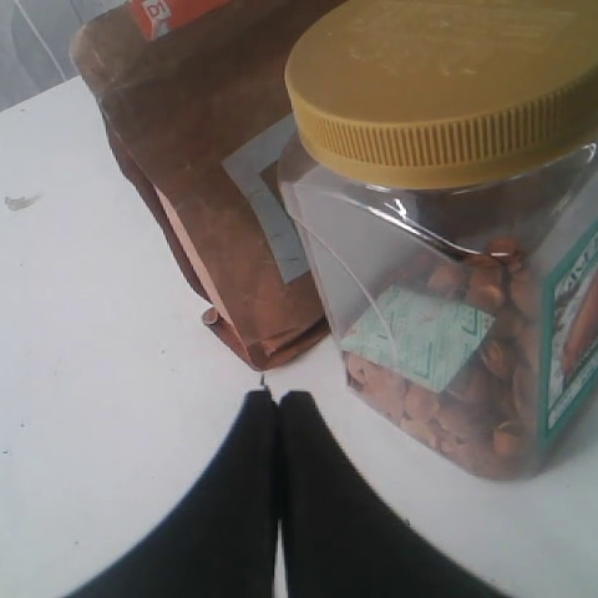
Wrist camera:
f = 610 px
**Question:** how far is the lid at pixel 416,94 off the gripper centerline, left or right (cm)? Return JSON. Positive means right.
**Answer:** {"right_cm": 3.2}

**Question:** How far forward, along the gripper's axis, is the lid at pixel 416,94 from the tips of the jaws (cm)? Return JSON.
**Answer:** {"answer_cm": 4.8}

